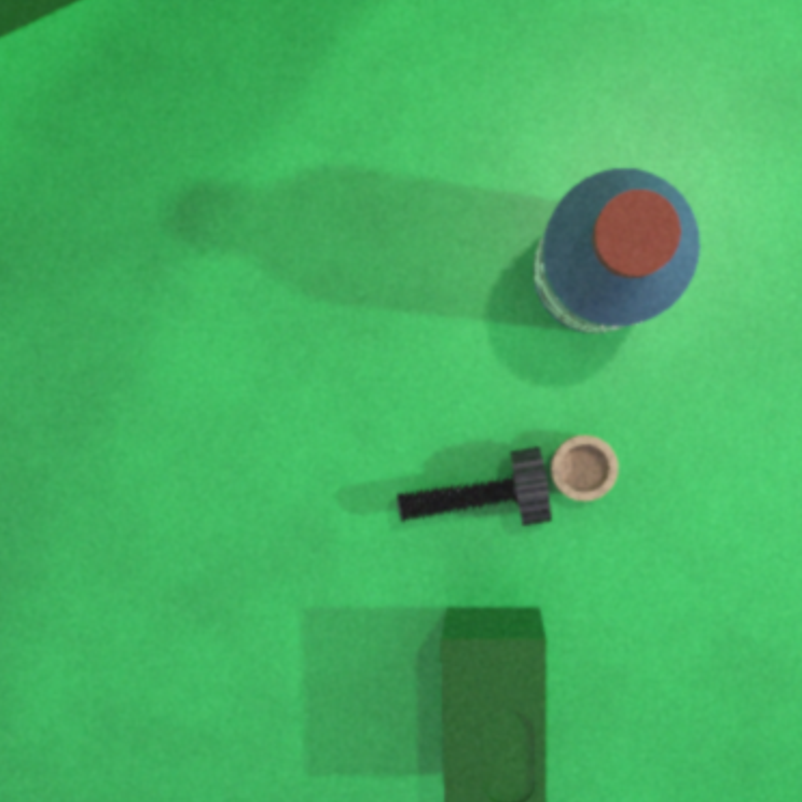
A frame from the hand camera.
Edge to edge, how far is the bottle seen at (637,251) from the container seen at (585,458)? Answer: 2.0 inches
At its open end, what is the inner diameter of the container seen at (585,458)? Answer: 1.0 inches
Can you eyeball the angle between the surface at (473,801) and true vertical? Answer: 89°
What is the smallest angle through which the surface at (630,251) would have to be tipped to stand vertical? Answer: 90°
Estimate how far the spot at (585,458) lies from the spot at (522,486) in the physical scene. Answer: 1.9 inches
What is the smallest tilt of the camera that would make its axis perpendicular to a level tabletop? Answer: 6°
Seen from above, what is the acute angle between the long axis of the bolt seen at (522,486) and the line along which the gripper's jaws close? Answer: 10°
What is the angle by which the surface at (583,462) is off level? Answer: 0°
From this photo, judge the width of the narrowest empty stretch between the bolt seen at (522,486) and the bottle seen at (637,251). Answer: 2.4 inches
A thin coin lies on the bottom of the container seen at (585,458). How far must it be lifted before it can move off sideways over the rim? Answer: 0.6 inches
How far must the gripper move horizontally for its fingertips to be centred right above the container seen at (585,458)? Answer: 2.6 inches
